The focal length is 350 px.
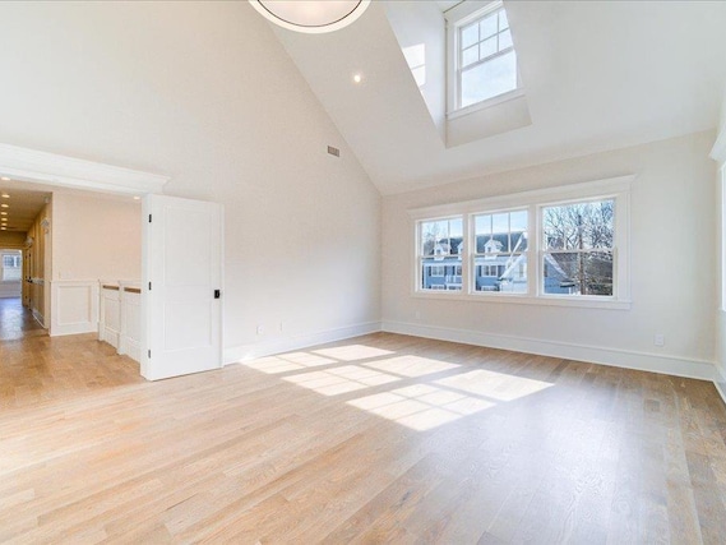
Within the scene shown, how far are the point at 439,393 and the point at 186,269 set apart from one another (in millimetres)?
3057

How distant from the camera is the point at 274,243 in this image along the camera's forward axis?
4.98m

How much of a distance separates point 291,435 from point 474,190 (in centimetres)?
462

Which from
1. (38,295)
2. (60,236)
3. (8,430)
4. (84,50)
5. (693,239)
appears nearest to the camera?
(8,430)

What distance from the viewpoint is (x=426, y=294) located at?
6200 mm

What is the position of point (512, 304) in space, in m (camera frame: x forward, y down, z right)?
(5.21, 0.48, 2.24)

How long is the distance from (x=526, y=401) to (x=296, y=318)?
10.8 feet

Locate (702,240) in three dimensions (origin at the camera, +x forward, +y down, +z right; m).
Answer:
(3.82, -0.35, 3.70)

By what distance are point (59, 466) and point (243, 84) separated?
436 centimetres

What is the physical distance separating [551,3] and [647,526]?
424 cm

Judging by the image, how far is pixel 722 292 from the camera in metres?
3.54

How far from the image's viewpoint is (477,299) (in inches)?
220

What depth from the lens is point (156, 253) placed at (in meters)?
3.69

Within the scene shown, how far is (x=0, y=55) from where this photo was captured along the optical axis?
288 cm

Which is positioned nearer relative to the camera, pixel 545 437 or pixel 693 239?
pixel 545 437

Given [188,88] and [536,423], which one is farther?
[188,88]

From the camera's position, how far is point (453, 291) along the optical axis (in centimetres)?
593

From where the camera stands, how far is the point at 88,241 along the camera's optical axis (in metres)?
6.87

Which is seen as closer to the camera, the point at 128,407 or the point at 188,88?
the point at 128,407

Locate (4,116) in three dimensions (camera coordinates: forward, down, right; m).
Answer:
(2.94, -1.35, -3.11)

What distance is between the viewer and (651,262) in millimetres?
4124

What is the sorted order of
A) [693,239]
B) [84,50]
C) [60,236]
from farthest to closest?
[60,236] → [693,239] → [84,50]

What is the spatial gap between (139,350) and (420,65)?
209 inches
